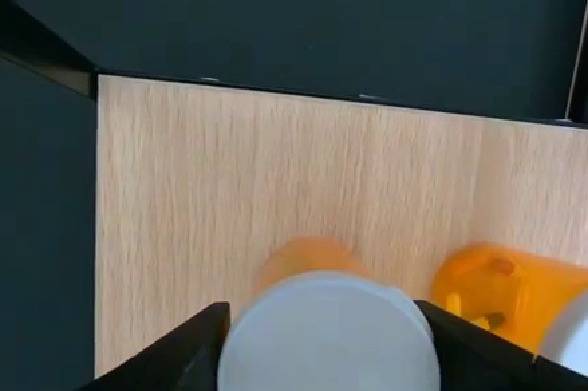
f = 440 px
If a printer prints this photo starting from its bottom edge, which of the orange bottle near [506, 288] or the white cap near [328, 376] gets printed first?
the white cap

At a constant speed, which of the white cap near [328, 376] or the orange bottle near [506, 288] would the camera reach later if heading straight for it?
the orange bottle

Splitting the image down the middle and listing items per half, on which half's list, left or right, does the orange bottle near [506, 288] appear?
right

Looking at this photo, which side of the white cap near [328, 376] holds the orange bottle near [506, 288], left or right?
right

